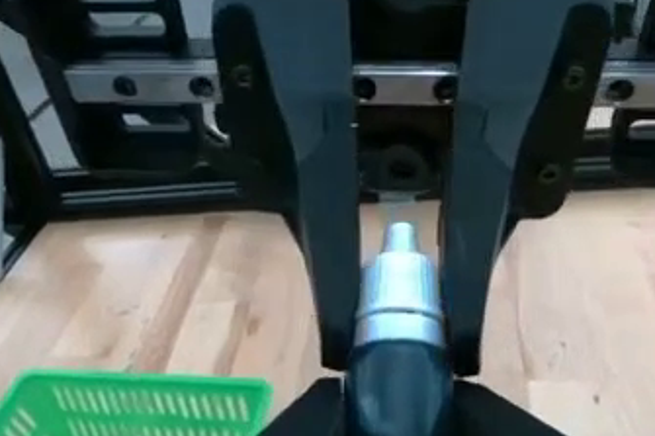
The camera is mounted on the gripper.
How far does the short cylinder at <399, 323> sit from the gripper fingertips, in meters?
approx. 0.017 meters
